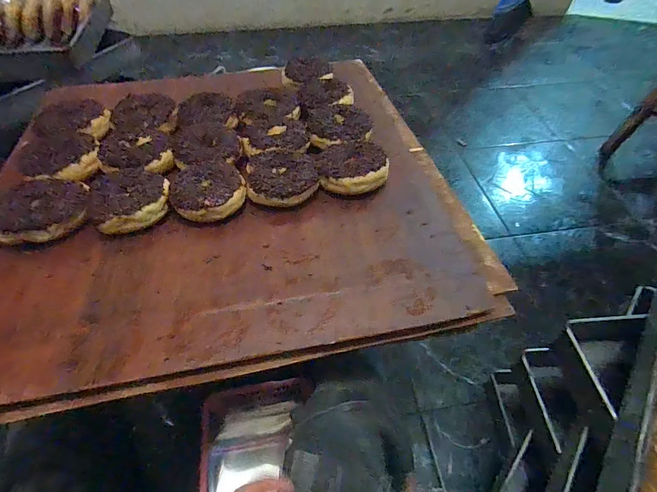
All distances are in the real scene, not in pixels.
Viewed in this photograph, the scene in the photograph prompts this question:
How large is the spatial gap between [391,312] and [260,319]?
13.0cm

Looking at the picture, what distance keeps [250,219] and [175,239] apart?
0.089 meters

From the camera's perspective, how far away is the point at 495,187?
3.673 ft

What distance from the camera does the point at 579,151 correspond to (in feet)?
4.145

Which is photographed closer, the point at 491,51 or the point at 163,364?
the point at 163,364

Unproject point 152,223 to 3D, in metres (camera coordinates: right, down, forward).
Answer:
(-0.207, -0.026, 0.402)

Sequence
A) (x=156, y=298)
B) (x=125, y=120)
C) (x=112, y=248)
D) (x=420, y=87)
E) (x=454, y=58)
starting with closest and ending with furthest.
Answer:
(x=156, y=298) < (x=112, y=248) < (x=125, y=120) < (x=420, y=87) < (x=454, y=58)

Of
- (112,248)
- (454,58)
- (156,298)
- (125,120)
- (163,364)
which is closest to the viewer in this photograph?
(163,364)

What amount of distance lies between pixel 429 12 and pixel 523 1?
1.660 ft

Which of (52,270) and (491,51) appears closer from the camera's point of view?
(52,270)

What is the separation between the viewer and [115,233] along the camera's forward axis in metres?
0.387

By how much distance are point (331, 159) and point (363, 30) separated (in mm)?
1927

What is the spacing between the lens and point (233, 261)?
38.2 centimetres

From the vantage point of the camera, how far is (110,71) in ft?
2.946

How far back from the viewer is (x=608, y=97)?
5.370 feet

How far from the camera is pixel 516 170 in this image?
1211 mm

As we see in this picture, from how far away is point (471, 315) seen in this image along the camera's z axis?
1.141 feet

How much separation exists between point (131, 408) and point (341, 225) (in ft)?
1.398

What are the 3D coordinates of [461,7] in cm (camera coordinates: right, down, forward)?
(76.4, -137.6, 201.1)

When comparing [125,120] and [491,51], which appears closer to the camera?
[125,120]

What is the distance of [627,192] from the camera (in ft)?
3.797

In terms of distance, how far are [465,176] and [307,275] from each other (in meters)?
0.968

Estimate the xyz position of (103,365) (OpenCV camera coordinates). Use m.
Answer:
(-0.202, 0.107, 0.304)
